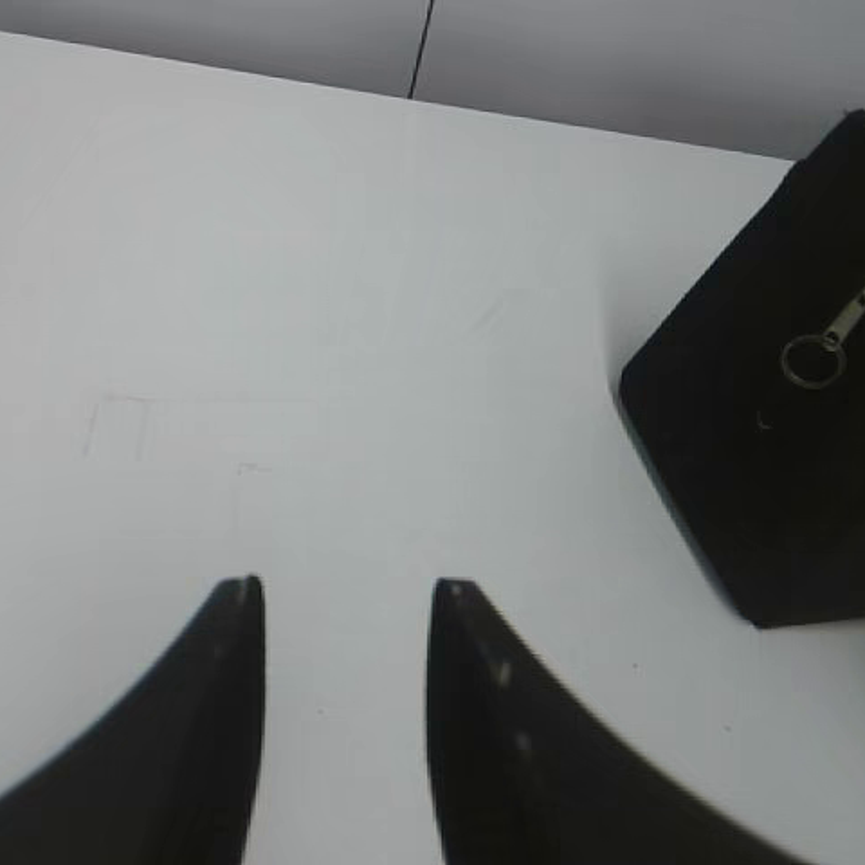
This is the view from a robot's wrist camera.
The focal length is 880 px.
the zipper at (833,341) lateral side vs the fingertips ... Right.
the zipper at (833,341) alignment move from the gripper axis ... Right: 0.195 meters, then down: 0.027 meters.
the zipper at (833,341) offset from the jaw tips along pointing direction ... 0.242 meters.
